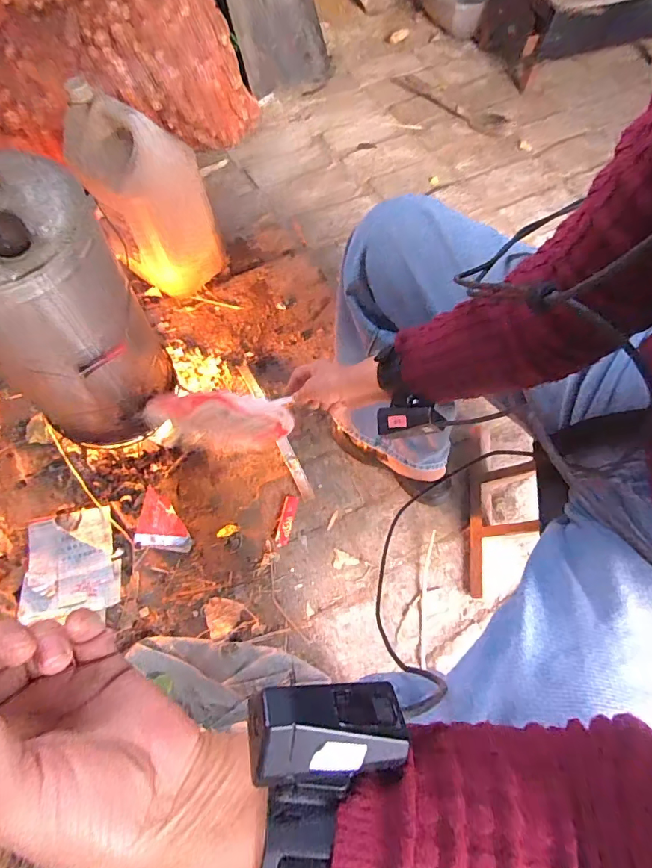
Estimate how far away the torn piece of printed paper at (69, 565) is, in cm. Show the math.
Edges: (63, 515), (63, 620)
True size ~ 17.9 cm
Apparent size = 620 - 515 = 105 px
Focal length ~ 440 px
Depth = focal length * true size / apparent size = 440 * 17.9 / 105 = 75.0 cm
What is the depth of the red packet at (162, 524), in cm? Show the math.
Edges: (152, 487), (153, 549)
True size ~ 11.1 cm
Apparent size = sqrt((153 - 152)**2 + (549 - 487)**2) = 62 px
Depth = focal length * true size / apparent size = 440 * 11.1 / 62 = 78.8 cm
